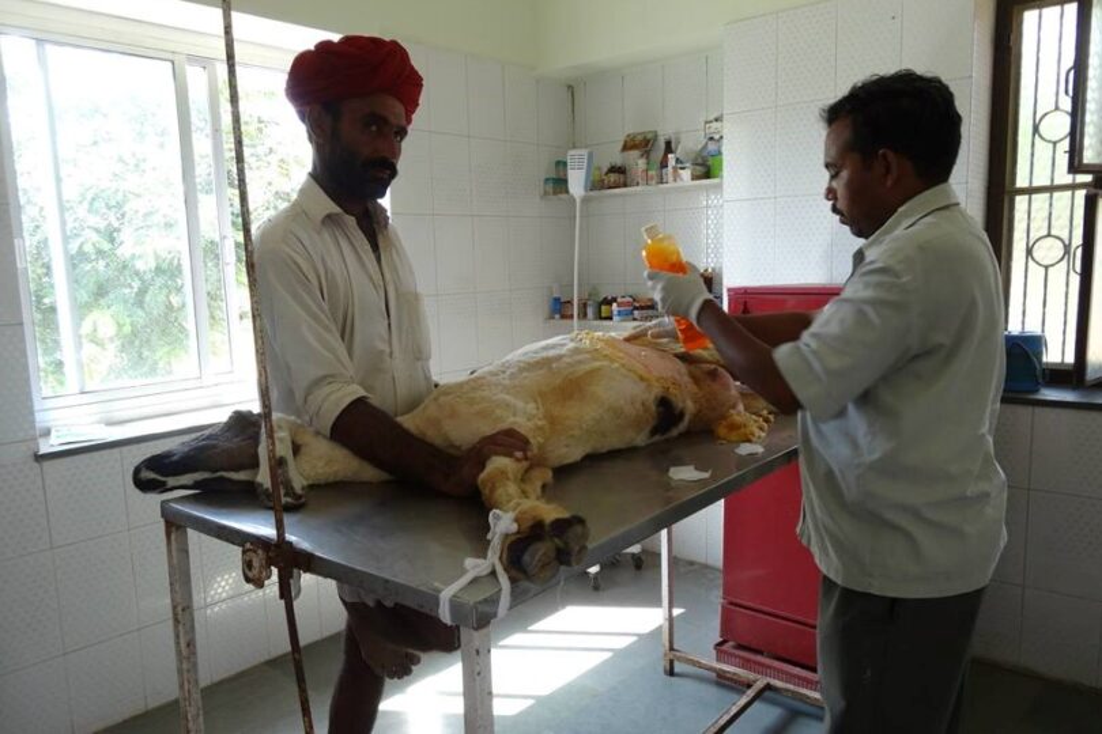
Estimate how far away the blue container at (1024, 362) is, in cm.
242.0
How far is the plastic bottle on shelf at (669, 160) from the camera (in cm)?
321.5
